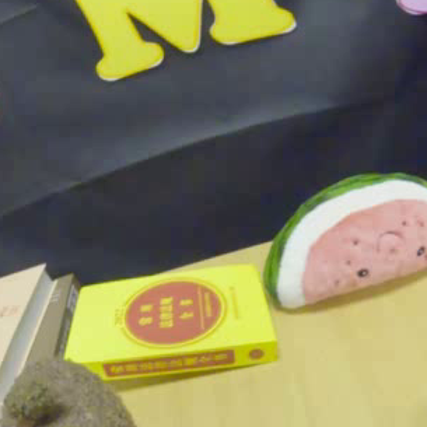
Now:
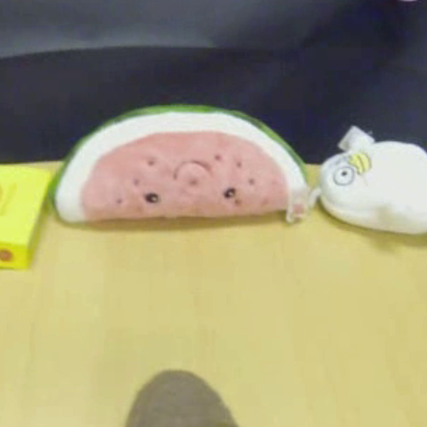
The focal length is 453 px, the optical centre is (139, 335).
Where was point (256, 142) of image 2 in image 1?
[426, 199]
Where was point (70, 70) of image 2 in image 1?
[217, 156]
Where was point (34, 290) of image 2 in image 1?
[290, 377]
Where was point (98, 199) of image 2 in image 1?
[318, 284]
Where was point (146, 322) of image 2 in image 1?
[404, 382]
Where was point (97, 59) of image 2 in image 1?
[237, 141]
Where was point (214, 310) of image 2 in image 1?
out of view
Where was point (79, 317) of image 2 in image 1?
[350, 390]
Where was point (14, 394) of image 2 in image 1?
out of view
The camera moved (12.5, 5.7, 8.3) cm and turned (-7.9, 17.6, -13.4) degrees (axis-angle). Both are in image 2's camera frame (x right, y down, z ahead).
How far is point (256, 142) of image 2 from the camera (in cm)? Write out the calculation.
In image 1: (426, 199)
Lens distortion: too large to triangulate
Depth ≈ 45.4 cm
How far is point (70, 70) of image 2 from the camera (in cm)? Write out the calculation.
In image 1: (217, 156)
Lens distortion: too large to triangulate
Depth ≈ 61.6 cm
